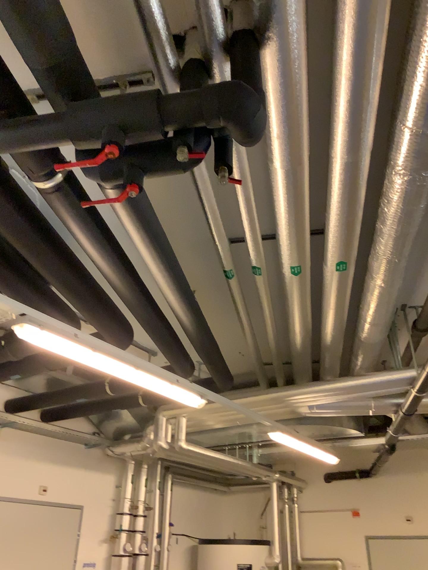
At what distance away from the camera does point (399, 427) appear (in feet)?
15.1

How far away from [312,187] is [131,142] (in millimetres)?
1453

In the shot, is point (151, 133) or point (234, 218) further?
point (234, 218)

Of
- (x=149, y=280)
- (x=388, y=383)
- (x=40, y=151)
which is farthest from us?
(x=388, y=383)

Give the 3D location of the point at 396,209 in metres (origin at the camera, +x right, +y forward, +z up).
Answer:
(0.90, 2.33, 0.34)

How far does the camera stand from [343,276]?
3.04 meters

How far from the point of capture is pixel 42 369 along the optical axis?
12.0 feet

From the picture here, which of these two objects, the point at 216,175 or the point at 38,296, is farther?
the point at 38,296

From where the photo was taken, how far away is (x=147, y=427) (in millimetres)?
4988

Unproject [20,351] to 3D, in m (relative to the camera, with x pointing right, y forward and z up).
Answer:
(-1.32, 3.24, -0.50)

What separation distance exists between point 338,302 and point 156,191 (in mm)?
1596

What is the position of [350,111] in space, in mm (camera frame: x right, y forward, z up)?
(540, 1874, 662)

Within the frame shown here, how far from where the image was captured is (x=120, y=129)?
1.38 metres

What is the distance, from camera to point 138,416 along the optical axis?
15.6ft

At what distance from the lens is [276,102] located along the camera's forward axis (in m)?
1.80

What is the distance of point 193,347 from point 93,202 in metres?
1.51

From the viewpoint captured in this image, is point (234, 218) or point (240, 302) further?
point (240, 302)

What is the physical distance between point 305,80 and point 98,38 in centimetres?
83

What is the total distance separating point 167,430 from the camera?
4867 millimetres

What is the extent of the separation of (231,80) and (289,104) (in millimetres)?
321

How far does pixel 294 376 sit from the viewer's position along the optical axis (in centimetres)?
468

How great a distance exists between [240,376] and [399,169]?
8.71 ft

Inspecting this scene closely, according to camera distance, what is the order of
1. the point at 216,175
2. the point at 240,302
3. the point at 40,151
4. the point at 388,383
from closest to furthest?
the point at 40,151 → the point at 216,175 → the point at 240,302 → the point at 388,383
